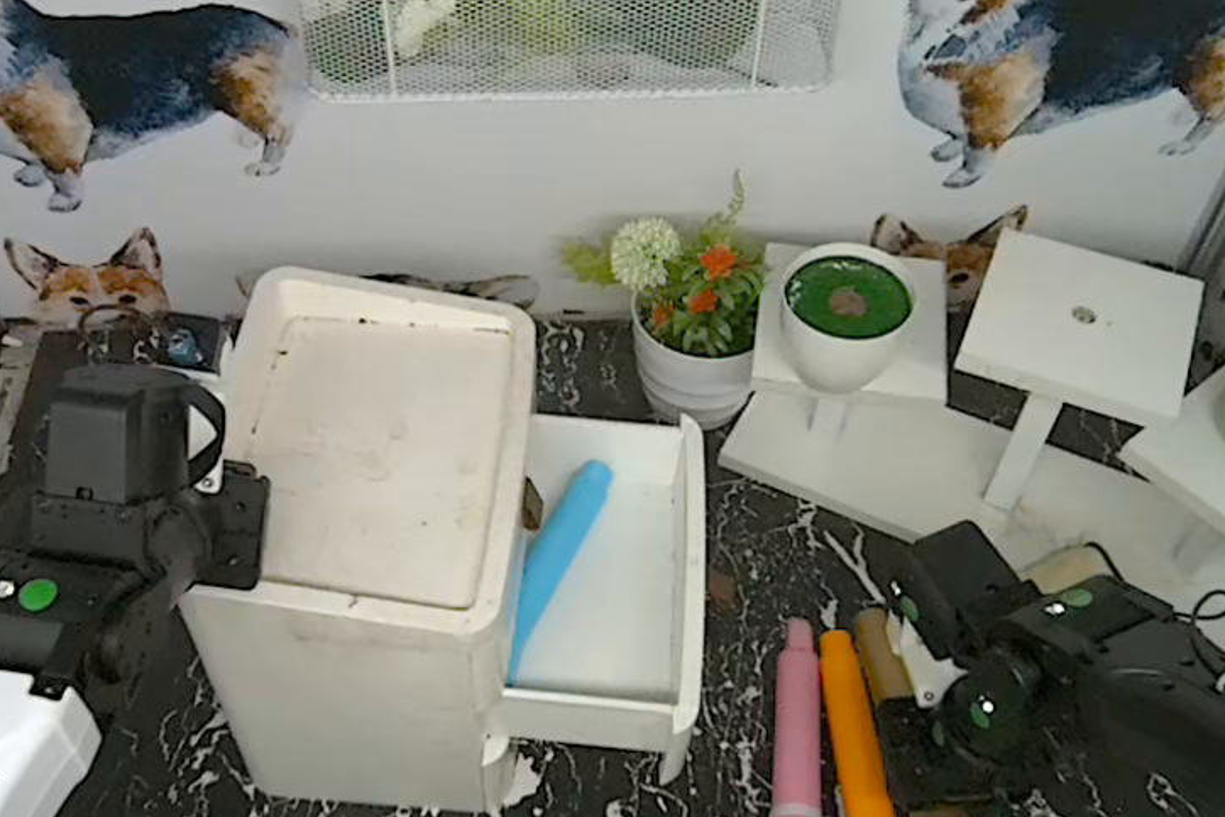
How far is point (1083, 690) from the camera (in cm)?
61.7
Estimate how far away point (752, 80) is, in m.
0.92
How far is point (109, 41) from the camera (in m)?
1.04
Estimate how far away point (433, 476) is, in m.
0.82
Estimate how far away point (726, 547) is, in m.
1.07
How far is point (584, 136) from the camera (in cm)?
111.7
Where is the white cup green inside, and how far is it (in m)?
(845, 310), 0.925 m
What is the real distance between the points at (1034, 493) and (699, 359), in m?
0.30
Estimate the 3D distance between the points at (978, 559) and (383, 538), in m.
0.36
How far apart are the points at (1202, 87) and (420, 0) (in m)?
0.69
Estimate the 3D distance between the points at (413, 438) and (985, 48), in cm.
60.8
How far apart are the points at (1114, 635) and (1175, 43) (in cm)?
66.5
